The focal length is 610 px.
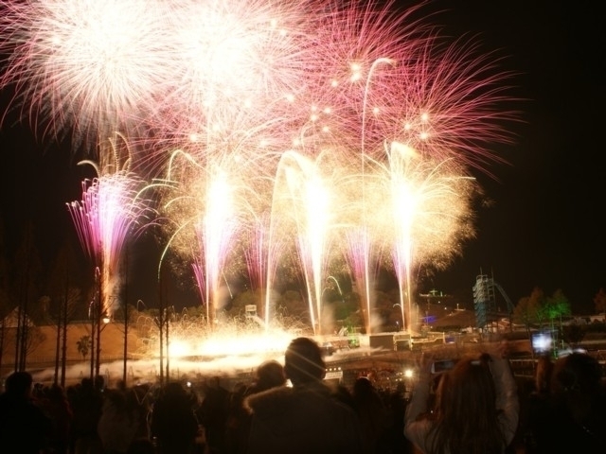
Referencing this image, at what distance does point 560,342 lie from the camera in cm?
5197

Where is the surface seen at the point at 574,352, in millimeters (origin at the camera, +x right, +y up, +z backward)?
(2227, -1030, -4996)

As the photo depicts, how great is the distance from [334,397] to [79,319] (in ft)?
236

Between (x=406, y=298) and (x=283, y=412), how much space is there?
35.0 m

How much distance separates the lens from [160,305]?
35125mm

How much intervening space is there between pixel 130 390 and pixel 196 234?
27.4 meters

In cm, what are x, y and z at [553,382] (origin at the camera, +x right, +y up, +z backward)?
(196, -122, -475)

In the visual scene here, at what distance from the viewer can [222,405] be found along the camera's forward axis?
8.90 m

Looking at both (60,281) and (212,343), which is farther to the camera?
(60,281)

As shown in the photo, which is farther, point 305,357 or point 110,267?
point 110,267

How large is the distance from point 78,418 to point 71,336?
55827mm

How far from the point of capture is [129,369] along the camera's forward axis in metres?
40.9

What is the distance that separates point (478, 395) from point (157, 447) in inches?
186

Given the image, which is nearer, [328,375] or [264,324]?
[328,375]

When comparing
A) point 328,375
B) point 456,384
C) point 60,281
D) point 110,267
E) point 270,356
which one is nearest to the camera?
point 456,384

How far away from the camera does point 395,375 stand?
1147 inches

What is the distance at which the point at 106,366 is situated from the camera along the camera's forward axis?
4431cm

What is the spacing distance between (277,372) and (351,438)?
2.61 meters

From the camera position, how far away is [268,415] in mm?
3588

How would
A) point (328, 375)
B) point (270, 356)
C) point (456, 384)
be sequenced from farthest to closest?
point (270, 356) → point (328, 375) → point (456, 384)

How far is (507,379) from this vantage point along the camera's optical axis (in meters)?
3.85

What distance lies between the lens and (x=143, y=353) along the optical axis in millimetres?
53156

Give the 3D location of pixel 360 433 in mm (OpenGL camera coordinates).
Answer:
(345, -1246, -3664)
